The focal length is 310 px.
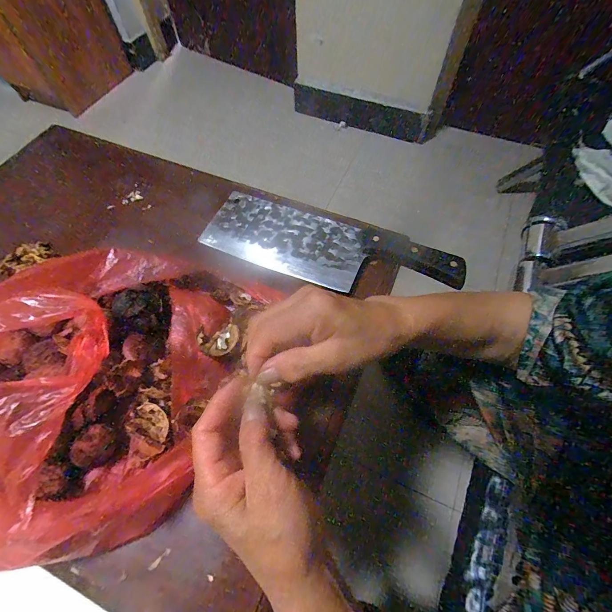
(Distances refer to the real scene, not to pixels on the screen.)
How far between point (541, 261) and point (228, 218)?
53.1cm

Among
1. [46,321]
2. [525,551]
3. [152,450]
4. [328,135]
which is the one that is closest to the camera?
[46,321]

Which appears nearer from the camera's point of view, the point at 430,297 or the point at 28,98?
the point at 430,297

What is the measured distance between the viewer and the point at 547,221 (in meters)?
0.586

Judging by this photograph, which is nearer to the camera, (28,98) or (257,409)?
(257,409)

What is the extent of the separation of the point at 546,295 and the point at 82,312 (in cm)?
38.4

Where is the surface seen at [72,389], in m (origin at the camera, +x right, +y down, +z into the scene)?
(-0.137, 0.049, 0.183)

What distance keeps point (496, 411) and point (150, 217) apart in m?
0.495

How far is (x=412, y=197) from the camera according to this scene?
119.1cm

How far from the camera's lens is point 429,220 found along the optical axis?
48.62 inches

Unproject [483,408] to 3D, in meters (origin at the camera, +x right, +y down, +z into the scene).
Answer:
(0.220, 0.126, 0.385)

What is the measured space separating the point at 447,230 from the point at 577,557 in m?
1.064

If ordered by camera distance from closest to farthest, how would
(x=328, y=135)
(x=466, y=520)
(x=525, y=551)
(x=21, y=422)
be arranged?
1. (x=21, y=422)
2. (x=525, y=551)
3. (x=466, y=520)
4. (x=328, y=135)

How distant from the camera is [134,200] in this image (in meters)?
0.419

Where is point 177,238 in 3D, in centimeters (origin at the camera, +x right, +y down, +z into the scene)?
(-16.0, -8.4, 38.8)

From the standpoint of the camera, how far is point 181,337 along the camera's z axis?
0.929 feet

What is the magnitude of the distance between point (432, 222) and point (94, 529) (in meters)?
1.281

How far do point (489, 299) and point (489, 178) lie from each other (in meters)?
1.024

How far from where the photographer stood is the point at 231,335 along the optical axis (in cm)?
28.6

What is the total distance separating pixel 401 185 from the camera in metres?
1.149

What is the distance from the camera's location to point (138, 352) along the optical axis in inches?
11.53

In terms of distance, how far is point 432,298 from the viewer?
0.295 meters

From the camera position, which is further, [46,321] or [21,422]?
[46,321]
